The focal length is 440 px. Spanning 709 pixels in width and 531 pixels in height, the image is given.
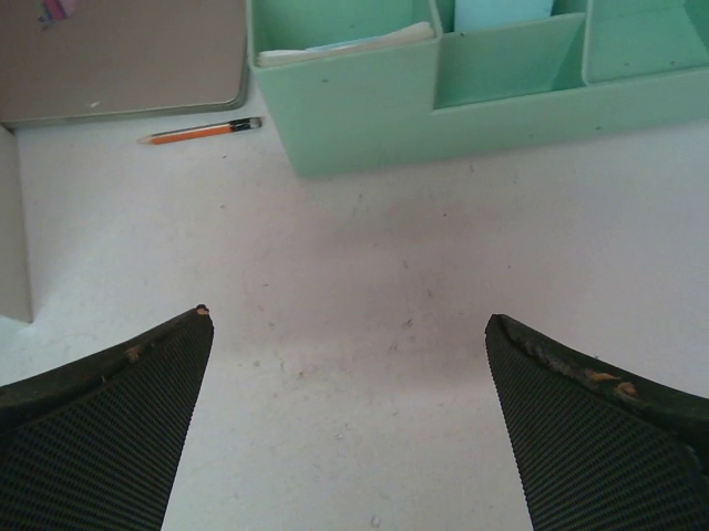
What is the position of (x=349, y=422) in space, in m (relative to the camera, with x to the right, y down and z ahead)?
(-0.002, 0.077, 0.223)

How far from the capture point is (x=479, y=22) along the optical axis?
23.5 cm

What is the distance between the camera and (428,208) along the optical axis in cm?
26.1

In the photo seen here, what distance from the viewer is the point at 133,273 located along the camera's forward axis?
0.867 ft

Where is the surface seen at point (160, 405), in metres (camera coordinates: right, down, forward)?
(-0.050, 0.035, 0.112)

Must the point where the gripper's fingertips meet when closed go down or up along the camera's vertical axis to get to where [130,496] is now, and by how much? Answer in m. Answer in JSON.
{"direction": "down", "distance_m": 0.033}

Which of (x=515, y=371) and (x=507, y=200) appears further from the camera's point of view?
(x=507, y=200)

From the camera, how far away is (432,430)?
21.7 cm

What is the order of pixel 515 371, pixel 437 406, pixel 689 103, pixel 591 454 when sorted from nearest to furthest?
pixel 591 454 → pixel 515 371 → pixel 437 406 → pixel 689 103

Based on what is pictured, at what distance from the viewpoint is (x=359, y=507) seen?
0.21 m

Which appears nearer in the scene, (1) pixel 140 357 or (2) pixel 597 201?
(1) pixel 140 357

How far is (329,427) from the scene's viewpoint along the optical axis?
0.22m

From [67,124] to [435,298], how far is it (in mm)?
283

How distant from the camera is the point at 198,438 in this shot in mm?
227

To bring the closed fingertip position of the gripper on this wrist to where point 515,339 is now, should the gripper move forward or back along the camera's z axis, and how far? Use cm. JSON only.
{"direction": "back", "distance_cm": 2.5}

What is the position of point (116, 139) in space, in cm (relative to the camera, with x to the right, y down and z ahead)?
(-16.4, -9.0, 30.1)

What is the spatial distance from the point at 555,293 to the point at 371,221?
0.11 metres

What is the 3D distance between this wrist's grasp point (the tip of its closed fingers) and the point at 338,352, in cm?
9.0

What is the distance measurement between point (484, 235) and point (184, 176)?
0.634 ft

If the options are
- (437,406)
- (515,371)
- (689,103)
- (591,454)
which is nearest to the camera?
(591,454)

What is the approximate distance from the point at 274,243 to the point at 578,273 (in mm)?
173

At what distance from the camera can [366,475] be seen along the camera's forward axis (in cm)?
21.3

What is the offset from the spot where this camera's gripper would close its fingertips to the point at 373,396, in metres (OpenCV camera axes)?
(0.012, 0.048, 0.077)

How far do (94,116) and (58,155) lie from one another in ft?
0.12

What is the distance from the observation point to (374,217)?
0.26m

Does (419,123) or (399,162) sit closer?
(419,123)

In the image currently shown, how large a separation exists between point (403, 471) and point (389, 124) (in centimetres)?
17.6
